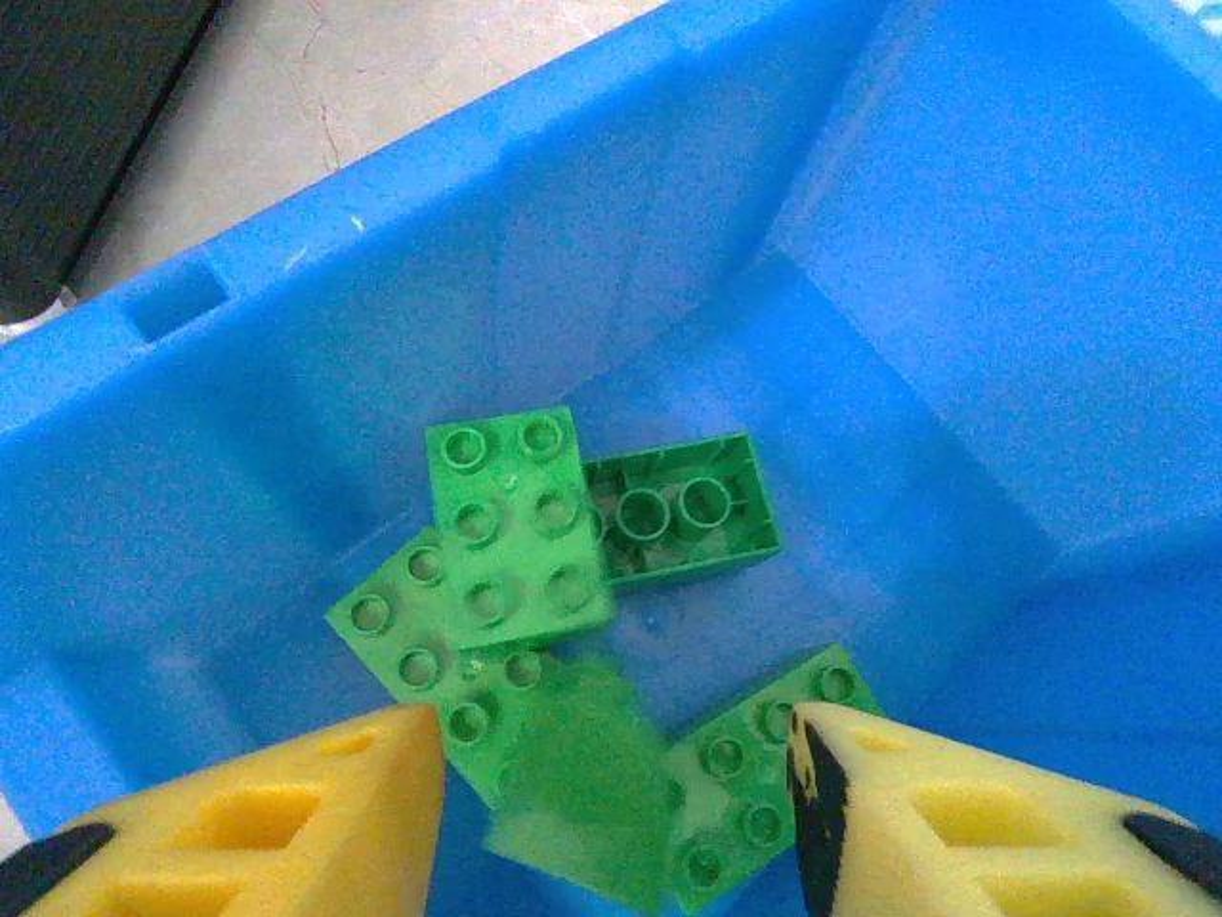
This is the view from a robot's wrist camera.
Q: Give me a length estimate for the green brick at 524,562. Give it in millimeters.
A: 48 millimeters
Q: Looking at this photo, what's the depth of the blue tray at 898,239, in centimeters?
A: 19.8 centimeters
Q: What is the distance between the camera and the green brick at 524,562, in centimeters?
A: 15.3 centimeters
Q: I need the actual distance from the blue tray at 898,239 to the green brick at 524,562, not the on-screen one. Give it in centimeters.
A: 13.1 centimeters
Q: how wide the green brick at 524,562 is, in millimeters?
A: 31 millimeters
